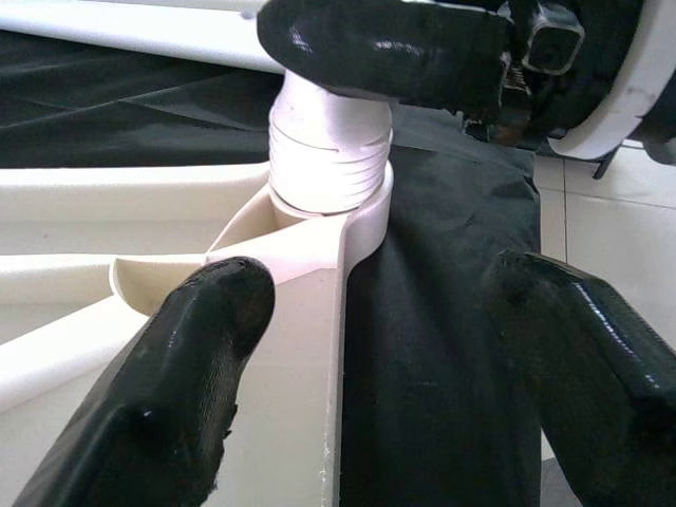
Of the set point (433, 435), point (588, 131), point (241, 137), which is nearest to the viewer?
point (588, 131)

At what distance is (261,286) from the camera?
96mm

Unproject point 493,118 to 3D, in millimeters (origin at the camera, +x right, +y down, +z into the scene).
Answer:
(39, -34, 109)

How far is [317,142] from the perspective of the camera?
18.4 centimetres

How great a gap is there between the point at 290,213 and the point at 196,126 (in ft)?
0.594

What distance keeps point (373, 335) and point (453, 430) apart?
0.190 feet

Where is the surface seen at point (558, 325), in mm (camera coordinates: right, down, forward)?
(37, 12, 72)

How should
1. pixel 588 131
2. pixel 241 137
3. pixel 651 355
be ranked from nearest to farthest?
pixel 651 355 < pixel 588 131 < pixel 241 137

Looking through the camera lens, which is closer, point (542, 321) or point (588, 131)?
point (542, 321)

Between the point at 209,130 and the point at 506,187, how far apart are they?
23.0 centimetres

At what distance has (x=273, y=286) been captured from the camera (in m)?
0.103

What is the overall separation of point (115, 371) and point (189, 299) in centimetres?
1.6

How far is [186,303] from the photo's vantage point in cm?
7.2

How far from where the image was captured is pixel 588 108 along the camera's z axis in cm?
10.6

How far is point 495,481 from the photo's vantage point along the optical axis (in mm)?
175

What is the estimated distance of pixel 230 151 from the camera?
32.8 centimetres

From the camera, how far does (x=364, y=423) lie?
191 mm

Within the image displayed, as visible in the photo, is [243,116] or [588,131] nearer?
[588,131]

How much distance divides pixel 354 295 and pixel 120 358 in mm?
178

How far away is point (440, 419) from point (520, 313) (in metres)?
0.123

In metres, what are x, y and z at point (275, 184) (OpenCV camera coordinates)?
(-0.032, -0.034, 0.213)

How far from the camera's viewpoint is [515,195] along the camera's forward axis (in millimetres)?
278

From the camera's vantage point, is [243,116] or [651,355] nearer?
[651,355]
